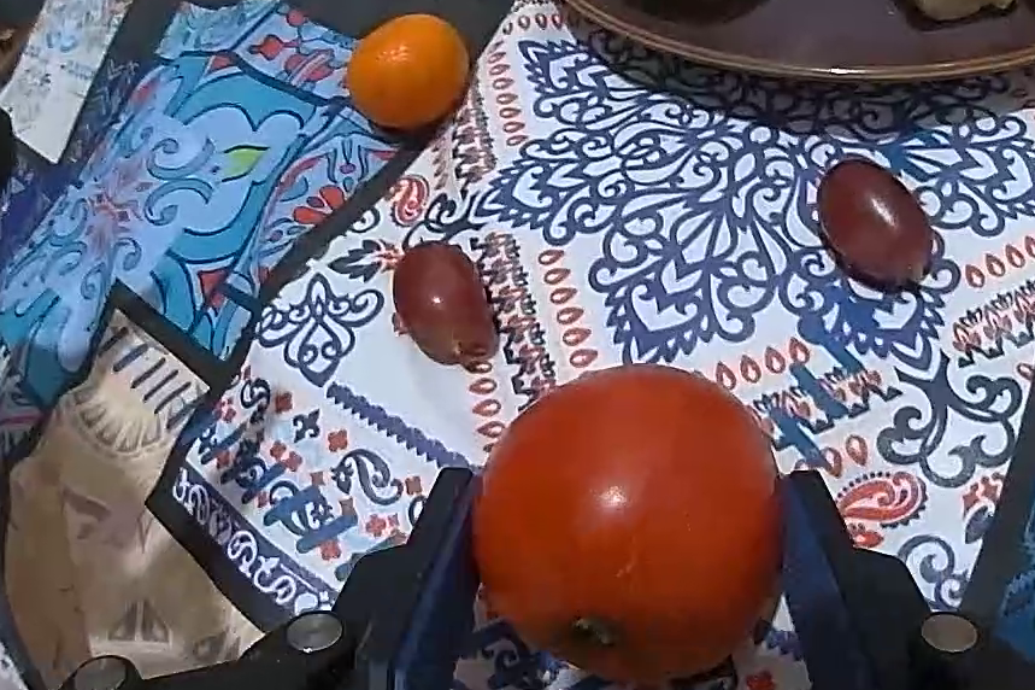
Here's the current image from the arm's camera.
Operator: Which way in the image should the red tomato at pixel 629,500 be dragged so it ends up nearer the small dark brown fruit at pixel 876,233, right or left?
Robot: right
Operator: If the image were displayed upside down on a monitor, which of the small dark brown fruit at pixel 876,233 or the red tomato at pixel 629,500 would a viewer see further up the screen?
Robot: the red tomato
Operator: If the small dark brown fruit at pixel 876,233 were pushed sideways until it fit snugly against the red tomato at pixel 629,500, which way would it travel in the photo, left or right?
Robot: left
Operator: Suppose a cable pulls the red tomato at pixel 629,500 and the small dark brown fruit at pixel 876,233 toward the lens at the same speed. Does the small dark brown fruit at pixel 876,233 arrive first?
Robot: no
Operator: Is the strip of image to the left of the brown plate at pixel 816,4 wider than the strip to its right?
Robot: yes
